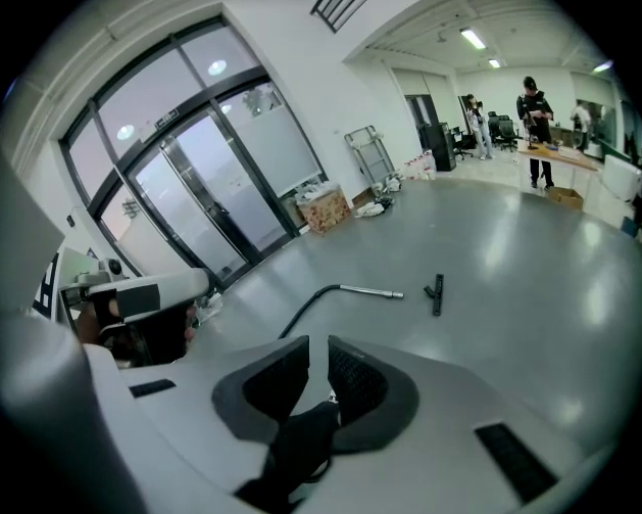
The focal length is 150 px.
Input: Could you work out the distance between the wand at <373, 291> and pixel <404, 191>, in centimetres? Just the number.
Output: 192.3
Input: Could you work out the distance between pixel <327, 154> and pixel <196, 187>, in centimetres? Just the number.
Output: 191.5
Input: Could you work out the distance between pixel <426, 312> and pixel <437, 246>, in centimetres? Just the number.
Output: 60.9
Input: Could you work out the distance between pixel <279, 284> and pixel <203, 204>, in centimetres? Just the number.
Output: 157.5
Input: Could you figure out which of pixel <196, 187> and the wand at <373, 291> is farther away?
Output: pixel <196, 187>
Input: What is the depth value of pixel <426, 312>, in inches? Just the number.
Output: 30.5
